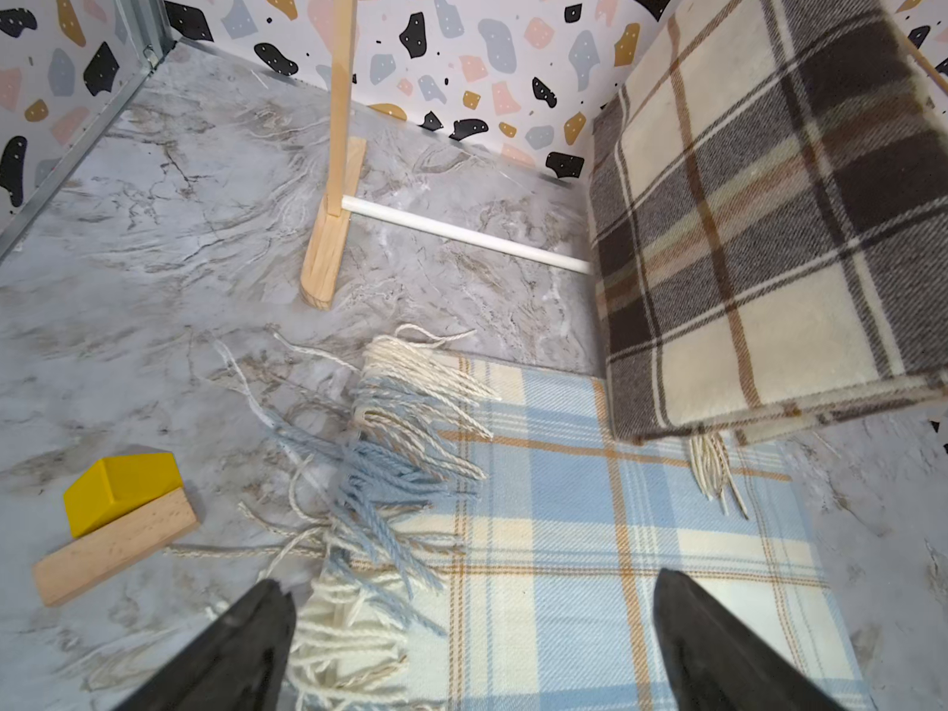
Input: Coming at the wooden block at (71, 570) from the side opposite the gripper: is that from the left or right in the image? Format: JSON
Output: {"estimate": "left"}
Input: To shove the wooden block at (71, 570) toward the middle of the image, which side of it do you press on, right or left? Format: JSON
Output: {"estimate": "left"}
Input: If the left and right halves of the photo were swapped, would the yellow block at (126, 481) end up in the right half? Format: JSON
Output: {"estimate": "yes"}
